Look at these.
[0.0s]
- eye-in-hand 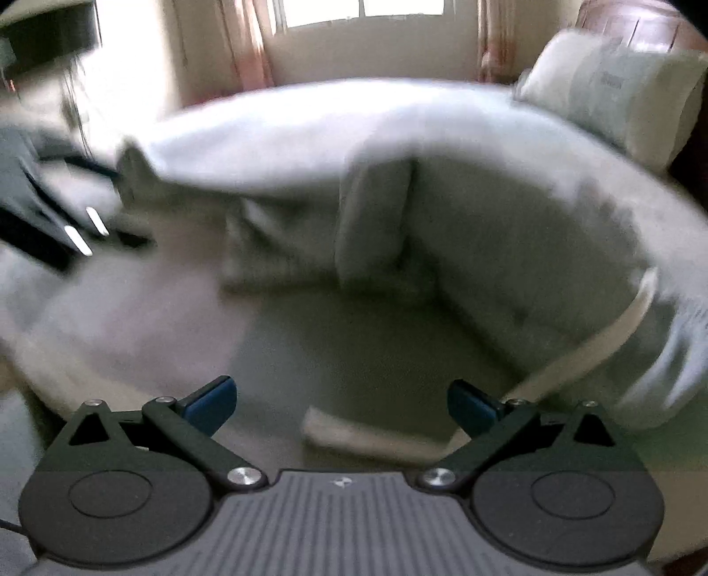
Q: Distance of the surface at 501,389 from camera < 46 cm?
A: yes
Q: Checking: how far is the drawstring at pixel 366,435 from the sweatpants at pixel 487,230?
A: It comes to 14 cm.
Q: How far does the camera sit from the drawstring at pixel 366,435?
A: Roughly 18 cm.
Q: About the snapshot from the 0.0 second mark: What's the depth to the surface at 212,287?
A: Its depth is about 30 cm.
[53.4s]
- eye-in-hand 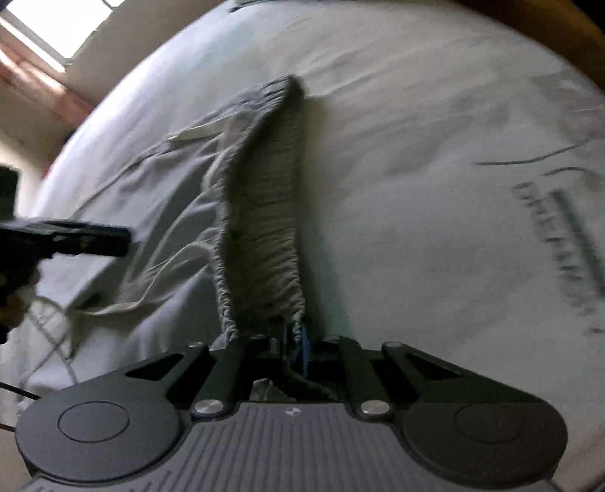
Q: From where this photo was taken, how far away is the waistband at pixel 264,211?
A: Around 18 cm.
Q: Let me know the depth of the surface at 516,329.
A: Somewhere near 12 cm.
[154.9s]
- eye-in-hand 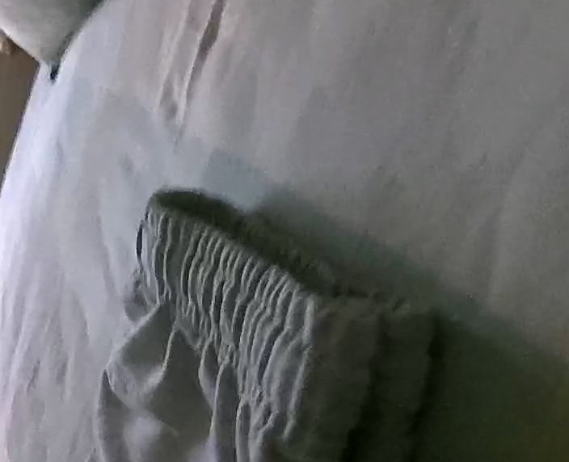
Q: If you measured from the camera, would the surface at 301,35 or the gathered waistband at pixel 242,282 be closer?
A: The gathered waistband at pixel 242,282.
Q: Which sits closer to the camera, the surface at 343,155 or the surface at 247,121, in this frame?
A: The surface at 343,155 is closer.
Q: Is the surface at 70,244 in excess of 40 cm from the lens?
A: yes
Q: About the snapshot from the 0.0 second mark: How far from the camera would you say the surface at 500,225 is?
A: I'd say 17 cm.
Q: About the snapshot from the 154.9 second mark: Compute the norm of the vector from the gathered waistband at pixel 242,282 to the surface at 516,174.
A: The distance is about 8 cm.
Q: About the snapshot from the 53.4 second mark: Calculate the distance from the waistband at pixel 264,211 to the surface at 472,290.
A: It comes to 14 cm.
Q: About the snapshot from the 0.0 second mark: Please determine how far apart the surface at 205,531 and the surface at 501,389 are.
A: Best guess: 20 cm.
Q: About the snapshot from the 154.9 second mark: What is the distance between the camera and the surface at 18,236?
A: It's roughly 91 cm from the lens.
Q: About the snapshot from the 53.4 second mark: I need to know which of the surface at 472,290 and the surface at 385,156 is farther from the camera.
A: The surface at 385,156.
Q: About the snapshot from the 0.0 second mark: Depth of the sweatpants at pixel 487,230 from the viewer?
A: Somewhere near 18 cm.
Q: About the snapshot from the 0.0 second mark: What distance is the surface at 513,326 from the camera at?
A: Roughly 19 cm.
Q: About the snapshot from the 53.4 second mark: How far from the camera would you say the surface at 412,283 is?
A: It's about 15 cm away.
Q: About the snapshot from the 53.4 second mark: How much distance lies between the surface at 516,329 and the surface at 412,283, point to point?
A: Straight line: 7 cm.
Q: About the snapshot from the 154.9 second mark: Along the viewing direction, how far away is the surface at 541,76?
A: The surface at 541,76 sits about 16 cm away.
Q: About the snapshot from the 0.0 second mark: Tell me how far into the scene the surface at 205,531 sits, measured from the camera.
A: The depth is 4 cm.
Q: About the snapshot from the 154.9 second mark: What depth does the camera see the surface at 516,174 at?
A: Roughly 16 cm from the viewpoint.
